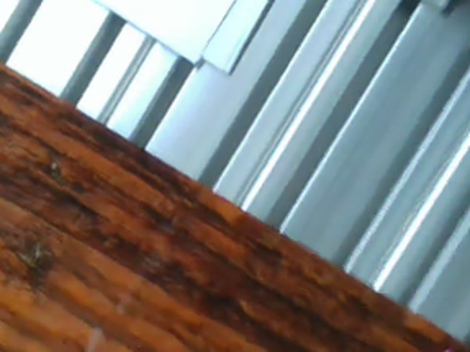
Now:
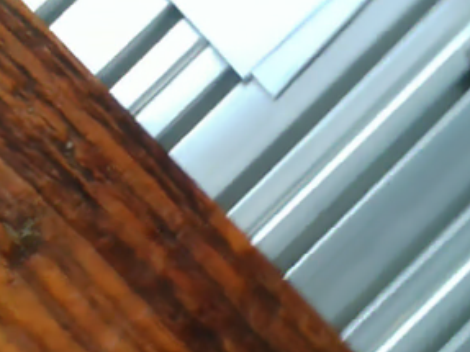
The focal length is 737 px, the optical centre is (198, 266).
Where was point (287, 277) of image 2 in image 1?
[282, 231]
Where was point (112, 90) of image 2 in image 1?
[78, 106]
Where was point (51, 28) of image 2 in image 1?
[8, 64]
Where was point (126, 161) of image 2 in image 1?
[109, 166]
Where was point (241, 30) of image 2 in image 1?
[182, 13]
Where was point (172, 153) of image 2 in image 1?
[148, 147]
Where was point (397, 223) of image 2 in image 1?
[370, 155]
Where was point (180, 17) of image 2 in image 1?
[123, 22]
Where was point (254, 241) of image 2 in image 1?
[244, 207]
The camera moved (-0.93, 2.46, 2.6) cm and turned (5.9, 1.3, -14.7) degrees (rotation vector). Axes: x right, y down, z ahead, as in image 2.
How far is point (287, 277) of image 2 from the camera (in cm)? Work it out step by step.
In image 1: (282, 231)
Lens distortion: small
Without the rotation = (282, 231) rotated by (-5.9, -1.3, 14.7) degrees = (262, 326)
Disparity in y = 326 - 277 = 49 px
Pixels from centre = 326 - 266 = 60 px
Depth = (focal length * move down - pixels from centre * move ahead) / disparity = (737 * 2.46 - 60 * 2.6) / 49 = (1813.02 - 156) / 49 = 1657.02 / 49 = 33.8 cm
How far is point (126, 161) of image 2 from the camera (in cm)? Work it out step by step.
In image 1: (109, 166)
Lens distortion: small
Without the rotation = (109, 166) rotated by (-5.9, -1.3, 14.7) degrees = (112, 220)
Disparity in y = 220 - 161 = 59 px
Pixels from centre = 220 - 266 = -46 px
Depth = (focal length * move down - pixels from centre * move ahead) / disparity = (737 * 2.46 - (-46) * 2.6) / 59 = (1813.02 - (-119.6)) / 59 = 1932.62 / 59 = 32.8 cm
